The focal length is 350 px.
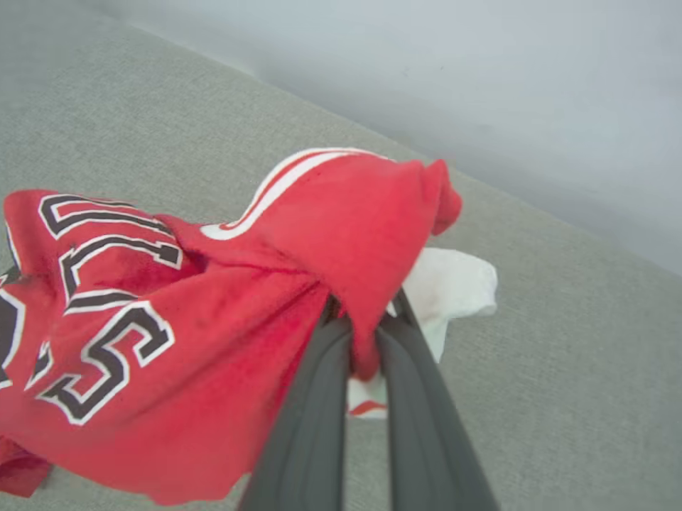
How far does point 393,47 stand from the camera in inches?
15.80

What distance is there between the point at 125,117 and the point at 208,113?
0.069m

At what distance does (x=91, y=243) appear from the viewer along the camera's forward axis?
0.493 ft

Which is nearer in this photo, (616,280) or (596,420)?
(596,420)

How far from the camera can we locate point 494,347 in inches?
9.90

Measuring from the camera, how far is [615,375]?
0.826ft

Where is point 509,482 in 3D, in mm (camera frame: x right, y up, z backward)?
(113, -152, -222)

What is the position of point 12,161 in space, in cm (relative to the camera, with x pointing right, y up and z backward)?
(-26.2, 7.5, -28.1)

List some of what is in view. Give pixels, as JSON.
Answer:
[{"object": "white sleeve", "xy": [450, 291]}]

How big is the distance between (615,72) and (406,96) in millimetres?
232

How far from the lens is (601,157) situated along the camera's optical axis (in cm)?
39.6

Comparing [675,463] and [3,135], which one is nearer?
[675,463]

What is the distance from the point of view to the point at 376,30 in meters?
0.393

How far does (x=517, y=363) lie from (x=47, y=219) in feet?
0.962

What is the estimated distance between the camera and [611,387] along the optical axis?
0.248 meters

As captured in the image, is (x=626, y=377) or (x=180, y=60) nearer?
(x=626, y=377)

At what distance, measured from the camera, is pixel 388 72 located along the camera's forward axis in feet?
1.422

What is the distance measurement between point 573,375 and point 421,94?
1.190 feet
